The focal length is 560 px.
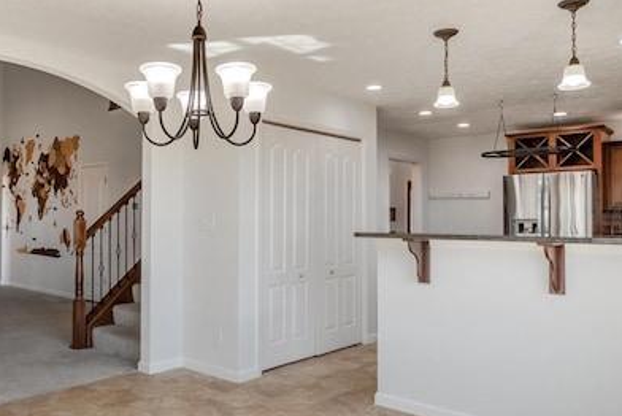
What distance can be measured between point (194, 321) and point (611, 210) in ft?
17.1

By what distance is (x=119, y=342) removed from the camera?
520 centimetres

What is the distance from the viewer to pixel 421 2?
11.1 ft

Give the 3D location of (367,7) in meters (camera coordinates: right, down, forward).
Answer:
(0.32, -1.20, 3.42)

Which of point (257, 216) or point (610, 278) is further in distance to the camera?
point (257, 216)

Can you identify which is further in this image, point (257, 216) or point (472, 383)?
point (257, 216)

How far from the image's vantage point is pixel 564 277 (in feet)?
11.1

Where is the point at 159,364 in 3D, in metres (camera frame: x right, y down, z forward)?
(-1.32, 1.35, 4.67)

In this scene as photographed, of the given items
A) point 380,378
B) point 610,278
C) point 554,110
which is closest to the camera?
point 610,278

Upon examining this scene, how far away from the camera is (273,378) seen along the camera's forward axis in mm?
4647

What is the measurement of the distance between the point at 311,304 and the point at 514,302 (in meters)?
2.23

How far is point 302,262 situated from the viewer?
527cm

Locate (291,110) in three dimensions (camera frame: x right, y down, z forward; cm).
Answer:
(-19, -88, 508)

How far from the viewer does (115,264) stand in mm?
7818

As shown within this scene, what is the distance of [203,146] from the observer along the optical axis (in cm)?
486

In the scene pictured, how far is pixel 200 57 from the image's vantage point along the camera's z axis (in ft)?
8.36

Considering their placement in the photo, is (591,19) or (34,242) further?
(34,242)

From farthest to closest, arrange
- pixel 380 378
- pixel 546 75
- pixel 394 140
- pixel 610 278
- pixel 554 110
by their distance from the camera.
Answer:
pixel 394 140
pixel 554 110
pixel 546 75
pixel 380 378
pixel 610 278

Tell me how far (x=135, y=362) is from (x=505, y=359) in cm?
316

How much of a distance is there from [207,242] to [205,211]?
27 cm

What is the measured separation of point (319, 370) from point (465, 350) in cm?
161

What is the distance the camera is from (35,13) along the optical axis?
129 inches

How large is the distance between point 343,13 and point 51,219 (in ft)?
23.9
